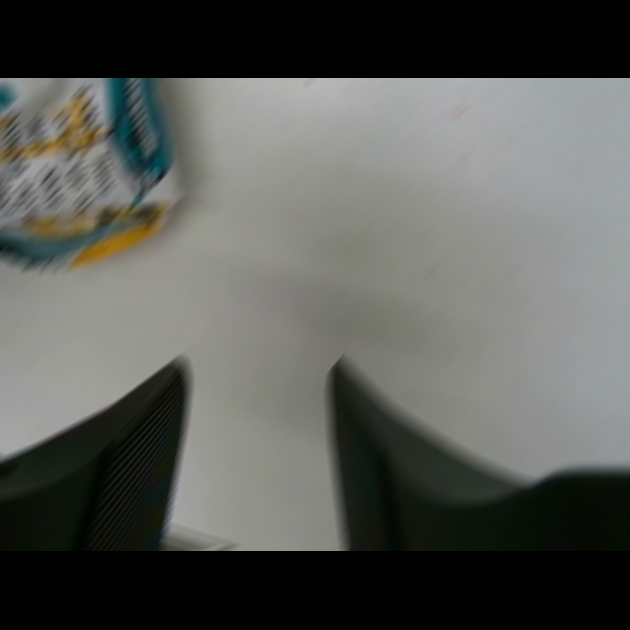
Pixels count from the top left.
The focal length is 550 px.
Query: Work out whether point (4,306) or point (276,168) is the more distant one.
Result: Point (4,306).
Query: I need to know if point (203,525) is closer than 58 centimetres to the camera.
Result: Yes.
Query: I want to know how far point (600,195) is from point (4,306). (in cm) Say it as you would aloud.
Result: Thirty-two centimetres.
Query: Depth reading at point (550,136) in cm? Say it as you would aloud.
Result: Twenty-four centimetres.
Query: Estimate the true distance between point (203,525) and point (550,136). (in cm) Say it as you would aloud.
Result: Thirty-one centimetres.
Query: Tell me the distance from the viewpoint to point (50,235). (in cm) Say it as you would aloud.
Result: Twenty-four centimetres.
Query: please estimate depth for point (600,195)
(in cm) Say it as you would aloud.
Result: Twenty-four centimetres.
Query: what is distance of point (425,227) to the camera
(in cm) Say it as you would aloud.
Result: Twenty-six centimetres.
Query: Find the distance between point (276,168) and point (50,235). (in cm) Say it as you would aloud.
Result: Eleven centimetres.
